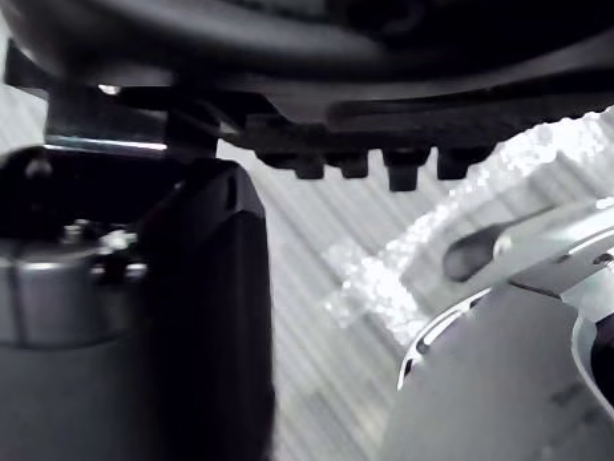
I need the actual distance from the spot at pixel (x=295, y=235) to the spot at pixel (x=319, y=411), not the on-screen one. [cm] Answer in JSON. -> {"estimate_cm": 27.0}
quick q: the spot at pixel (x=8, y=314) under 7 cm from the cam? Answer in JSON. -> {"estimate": true}
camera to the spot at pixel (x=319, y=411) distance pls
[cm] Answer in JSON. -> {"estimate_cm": 63.1}
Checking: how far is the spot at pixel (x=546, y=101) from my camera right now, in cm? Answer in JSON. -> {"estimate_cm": 6.2}
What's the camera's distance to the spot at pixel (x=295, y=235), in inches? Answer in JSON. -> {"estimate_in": 24.8}
